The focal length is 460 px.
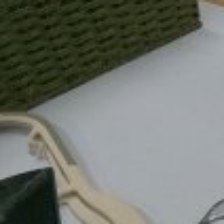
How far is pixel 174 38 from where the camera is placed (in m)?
0.566

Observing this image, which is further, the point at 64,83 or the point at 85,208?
the point at 64,83

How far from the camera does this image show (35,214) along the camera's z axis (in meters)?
0.086

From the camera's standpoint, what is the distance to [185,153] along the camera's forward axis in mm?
375

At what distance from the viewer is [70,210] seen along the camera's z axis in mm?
353

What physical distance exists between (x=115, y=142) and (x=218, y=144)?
0.303 ft

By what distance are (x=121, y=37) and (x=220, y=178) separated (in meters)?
0.240

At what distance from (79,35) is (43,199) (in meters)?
0.422

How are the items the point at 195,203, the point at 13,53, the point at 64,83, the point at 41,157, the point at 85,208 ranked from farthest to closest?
the point at 64,83 → the point at 13,53 → the point at 41,157 → the point at 85,208 → the point at 195,203

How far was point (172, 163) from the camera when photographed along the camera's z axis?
1.205 ft

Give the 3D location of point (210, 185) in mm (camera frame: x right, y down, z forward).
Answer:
(72, 54, 334)

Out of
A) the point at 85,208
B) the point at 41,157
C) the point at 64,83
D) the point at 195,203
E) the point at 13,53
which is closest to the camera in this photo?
the point at 195,203

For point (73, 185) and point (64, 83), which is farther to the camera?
point (64, 83)

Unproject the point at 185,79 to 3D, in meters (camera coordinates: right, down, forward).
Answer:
(0.075, -0.034, 0.480)

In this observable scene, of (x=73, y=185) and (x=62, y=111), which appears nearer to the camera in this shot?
(x=73, y=185)

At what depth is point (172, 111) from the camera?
0.433 meters

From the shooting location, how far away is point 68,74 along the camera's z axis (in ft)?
1.657

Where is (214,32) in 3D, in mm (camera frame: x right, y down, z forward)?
(125, -98, 563)

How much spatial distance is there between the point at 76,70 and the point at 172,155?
173 mm

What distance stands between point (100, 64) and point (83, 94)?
0.043m

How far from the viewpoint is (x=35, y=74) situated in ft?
1.596

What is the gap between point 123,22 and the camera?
20.53 inches

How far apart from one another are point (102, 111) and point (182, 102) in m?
0.078
